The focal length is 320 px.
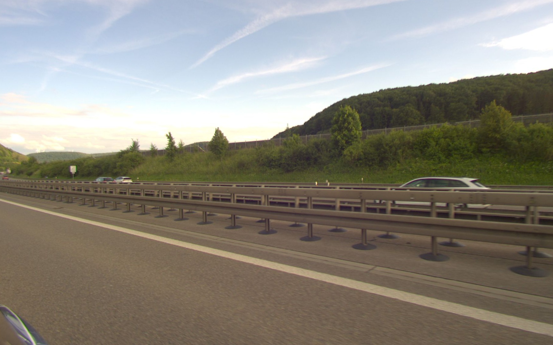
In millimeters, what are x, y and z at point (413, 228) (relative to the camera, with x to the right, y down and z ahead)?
(2320, 918, 5377)

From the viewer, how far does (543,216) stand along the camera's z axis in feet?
18.1

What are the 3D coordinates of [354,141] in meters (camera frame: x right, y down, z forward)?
(10.51, -4.11, 42.41)

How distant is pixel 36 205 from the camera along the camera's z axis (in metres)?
18.4

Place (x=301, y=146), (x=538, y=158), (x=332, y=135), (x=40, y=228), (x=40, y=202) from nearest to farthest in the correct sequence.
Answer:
1. (x=40, y=228)
2. (x=40, y=202)
3. (x=538, y=158)
4. (x=301, y=146)
5. (x=332, y=135)

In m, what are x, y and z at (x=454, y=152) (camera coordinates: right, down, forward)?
(19.51, -2.09, 34.75)

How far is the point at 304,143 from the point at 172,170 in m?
28.1

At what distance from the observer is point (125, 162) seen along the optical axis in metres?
72.1

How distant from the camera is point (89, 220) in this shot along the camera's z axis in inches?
445

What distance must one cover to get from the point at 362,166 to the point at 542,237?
36401mm

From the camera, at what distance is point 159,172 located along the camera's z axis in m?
63.1

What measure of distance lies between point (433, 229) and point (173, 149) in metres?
64.5

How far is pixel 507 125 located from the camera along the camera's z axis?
33034 mm

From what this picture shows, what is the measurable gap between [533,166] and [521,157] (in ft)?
4.20

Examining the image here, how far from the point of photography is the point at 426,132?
1499 inches

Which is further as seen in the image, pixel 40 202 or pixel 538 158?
pixel 538 158

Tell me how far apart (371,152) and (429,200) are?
34750 mm

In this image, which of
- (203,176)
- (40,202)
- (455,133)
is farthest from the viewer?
(203,176)

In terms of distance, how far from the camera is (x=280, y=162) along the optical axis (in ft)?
150

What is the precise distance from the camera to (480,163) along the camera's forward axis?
33.2 meters

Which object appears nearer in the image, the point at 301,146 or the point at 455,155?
the point at 455,155

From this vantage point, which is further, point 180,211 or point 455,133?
point 455,133

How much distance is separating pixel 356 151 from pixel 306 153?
7375 millimetres
